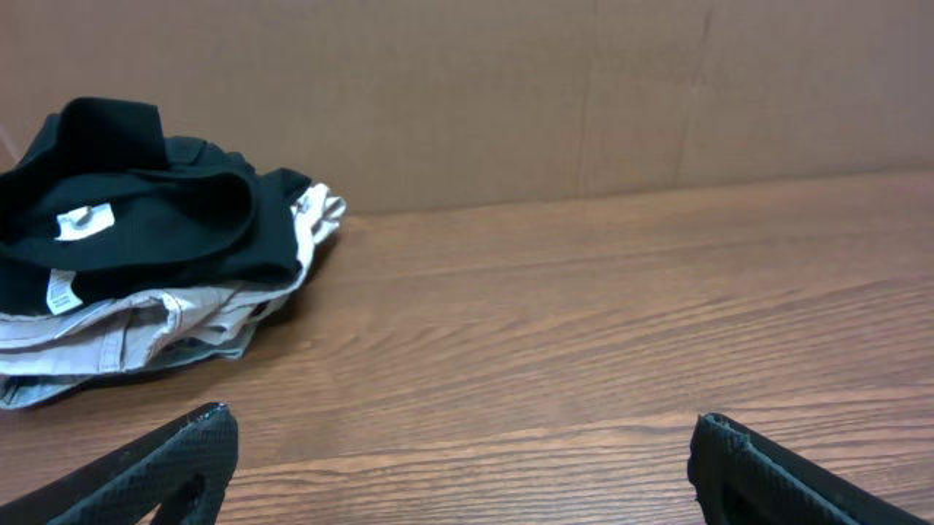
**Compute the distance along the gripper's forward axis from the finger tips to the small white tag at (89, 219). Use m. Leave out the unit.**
0.20

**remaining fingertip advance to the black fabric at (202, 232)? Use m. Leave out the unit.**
0.22

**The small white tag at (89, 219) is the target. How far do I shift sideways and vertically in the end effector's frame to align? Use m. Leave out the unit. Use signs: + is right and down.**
-0.24, 0.03

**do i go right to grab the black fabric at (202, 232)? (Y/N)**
N.

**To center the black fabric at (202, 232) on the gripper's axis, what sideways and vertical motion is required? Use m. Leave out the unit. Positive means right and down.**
-0.18, 0.05

